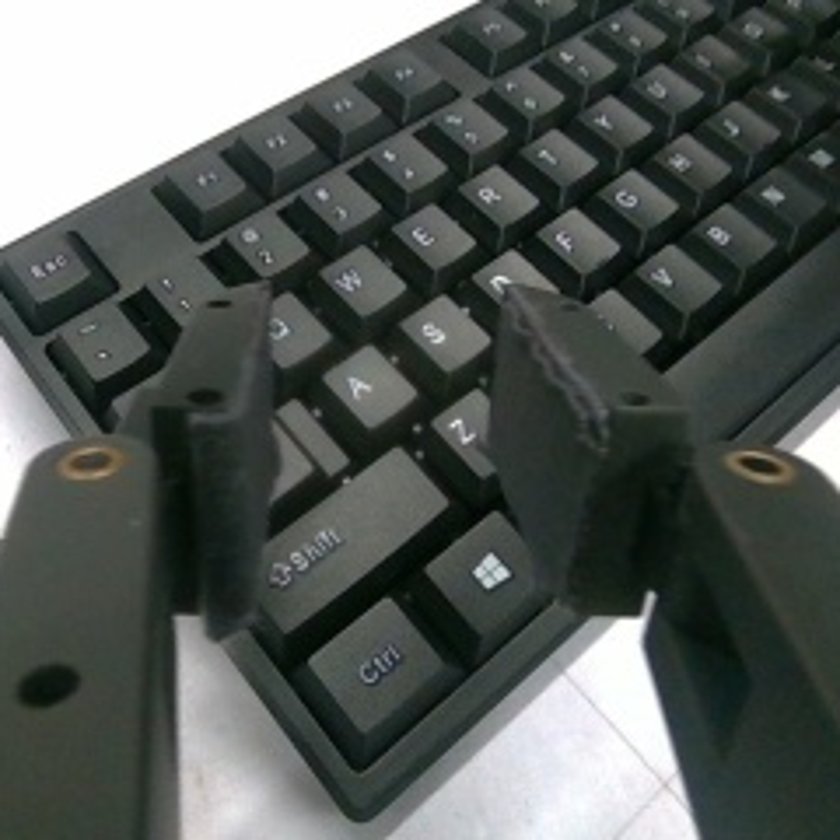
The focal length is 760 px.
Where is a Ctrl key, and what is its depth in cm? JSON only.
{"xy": [376, 677], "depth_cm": 11.6}
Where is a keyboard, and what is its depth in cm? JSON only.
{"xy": [736, 166], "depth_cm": 17.2}
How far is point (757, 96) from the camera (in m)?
0.181
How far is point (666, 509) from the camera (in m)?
0.081
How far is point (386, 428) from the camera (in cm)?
13.7
